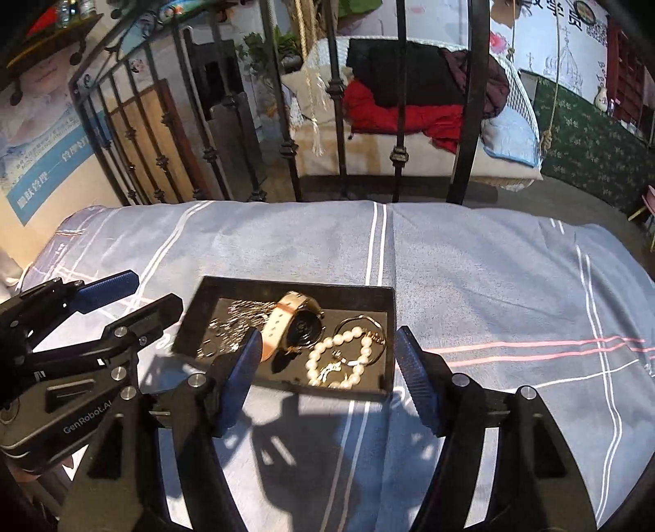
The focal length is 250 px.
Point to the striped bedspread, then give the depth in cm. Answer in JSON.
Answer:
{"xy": [491, 287], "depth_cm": 22.9}

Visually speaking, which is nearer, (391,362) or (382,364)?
(391,362)

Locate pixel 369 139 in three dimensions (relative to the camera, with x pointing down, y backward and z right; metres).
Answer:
(-0.473, -0.856, 0.160)

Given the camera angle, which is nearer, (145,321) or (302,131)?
(145,321)

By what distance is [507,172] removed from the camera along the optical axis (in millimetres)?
725

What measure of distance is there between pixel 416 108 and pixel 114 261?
106.1cm

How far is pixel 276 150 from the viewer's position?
1623 mm

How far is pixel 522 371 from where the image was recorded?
163mm

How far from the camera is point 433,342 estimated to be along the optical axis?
20.8cm

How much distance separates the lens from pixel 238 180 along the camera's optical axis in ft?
3.785

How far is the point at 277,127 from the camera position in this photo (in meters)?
1.633

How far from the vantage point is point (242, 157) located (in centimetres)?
113.3

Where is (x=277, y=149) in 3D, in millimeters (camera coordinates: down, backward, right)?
(-816, -1632, -351)

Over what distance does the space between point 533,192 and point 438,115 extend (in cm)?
94.8

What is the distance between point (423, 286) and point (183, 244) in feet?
1.082

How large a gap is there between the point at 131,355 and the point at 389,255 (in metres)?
0.258

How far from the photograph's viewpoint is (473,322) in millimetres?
207

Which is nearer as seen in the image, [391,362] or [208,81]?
[391,362]
